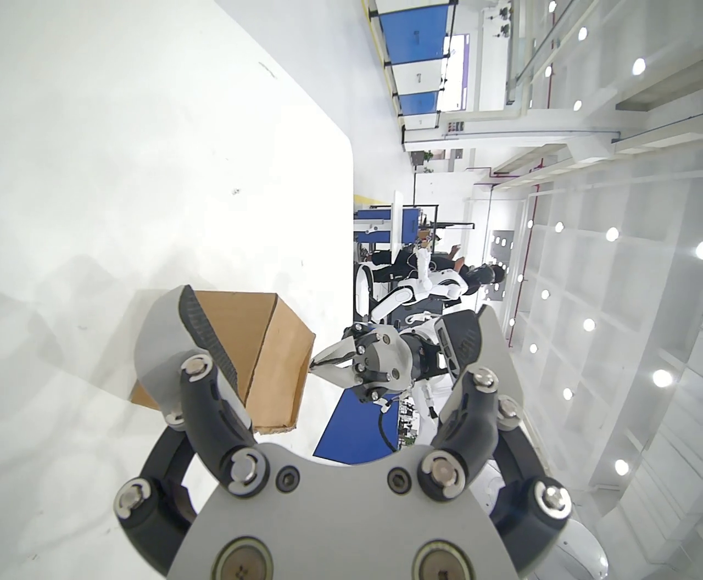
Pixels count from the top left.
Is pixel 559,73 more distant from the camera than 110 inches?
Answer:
Yes.
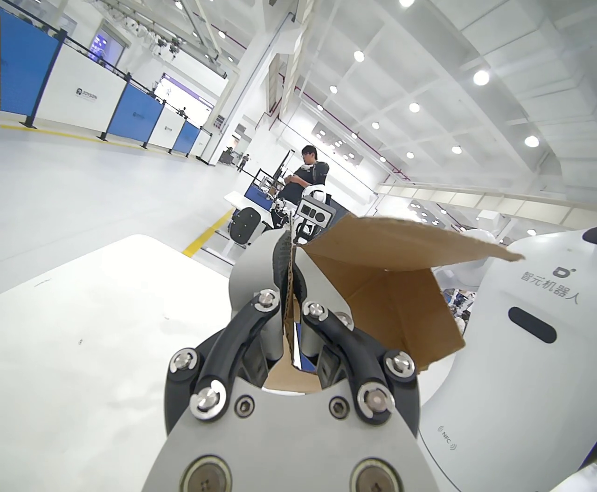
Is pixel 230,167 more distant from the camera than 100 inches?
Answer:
Yes.
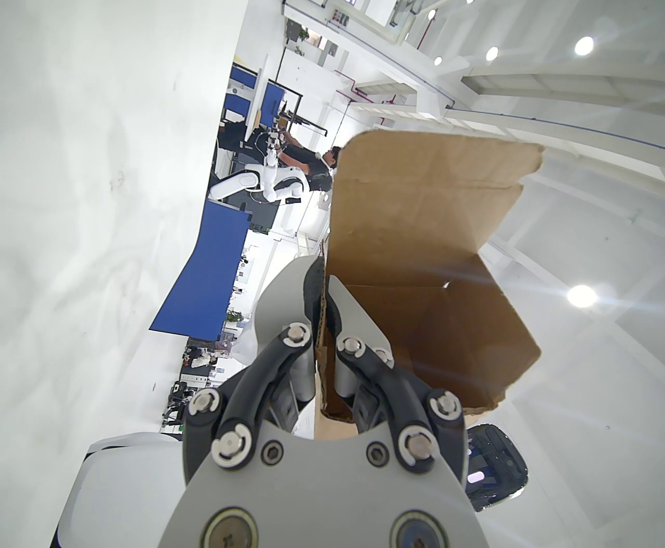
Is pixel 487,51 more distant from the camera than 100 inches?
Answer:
Yes.
